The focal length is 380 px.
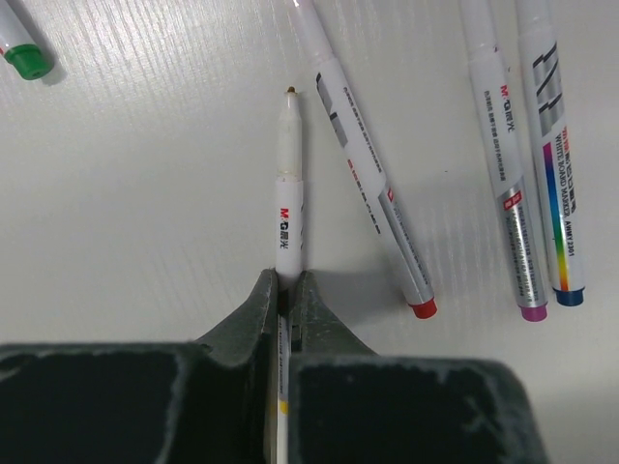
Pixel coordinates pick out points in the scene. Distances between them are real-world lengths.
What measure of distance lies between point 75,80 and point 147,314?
92 mm

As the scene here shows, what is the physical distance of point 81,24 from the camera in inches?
4.91

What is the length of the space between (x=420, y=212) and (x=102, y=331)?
140mm

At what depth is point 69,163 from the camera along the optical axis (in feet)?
0.457

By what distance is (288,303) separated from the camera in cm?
10.8

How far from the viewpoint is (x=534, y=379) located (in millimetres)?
162

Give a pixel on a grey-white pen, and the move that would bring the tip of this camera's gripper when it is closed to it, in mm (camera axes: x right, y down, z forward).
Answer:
(288, 193), offset (-8, -33, -16)

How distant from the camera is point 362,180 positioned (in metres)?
0.134

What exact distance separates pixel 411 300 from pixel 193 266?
0.086 metres

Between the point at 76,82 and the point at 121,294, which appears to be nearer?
the point at 76,82

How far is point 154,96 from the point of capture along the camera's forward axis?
131mm

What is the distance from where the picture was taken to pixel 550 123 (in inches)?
4.90

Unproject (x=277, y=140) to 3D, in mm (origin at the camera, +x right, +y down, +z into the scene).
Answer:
(-11, -33, 134)

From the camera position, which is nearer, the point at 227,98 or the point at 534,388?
the point at 227,98

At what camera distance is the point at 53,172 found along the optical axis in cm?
14.0

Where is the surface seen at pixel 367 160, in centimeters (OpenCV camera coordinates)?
(2.0, -2.6, 13.1)

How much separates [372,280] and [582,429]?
0.404 ft
